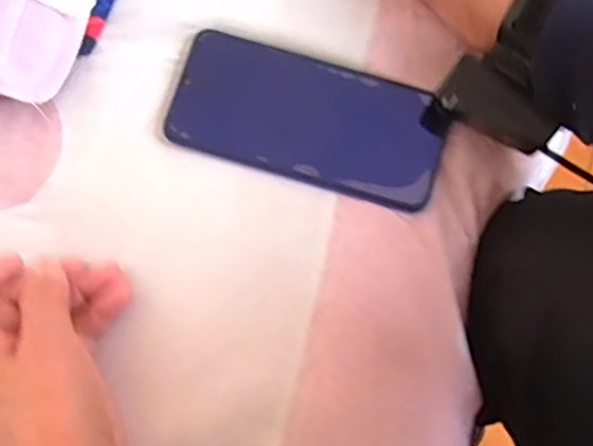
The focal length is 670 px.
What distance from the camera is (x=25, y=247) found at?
1.291ft

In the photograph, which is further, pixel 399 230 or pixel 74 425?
pixel 399 230

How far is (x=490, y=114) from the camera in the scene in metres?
0.382

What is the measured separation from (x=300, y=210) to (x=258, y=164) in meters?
0.037

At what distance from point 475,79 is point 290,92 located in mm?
108

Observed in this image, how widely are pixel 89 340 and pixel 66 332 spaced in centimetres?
3.6

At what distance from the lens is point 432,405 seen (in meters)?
0.383

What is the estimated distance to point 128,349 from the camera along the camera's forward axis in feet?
1.192

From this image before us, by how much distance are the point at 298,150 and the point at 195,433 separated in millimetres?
168

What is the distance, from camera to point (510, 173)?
430 millimetres

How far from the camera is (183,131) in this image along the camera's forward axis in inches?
15.68

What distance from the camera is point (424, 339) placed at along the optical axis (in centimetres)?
38.7

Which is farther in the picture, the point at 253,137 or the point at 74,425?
the point at 253,137

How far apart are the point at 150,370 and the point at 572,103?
26.8 centimetres

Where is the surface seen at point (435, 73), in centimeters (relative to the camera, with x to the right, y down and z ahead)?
(8.6, -9.2, 41.4)

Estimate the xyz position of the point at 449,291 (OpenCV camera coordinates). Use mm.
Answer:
(92, 41, 399)

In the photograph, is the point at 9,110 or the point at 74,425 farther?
the point at 9,110

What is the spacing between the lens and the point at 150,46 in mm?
419

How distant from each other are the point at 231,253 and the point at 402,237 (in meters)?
0.100

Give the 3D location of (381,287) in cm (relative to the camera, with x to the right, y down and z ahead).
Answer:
(4.9, 3.7, 38.5)

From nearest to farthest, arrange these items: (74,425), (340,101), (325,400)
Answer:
(74,425), (325,400), (340,101)

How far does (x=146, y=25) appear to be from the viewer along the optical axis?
42.3 centimetres

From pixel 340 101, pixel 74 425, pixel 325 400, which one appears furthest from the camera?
pixel 340 101
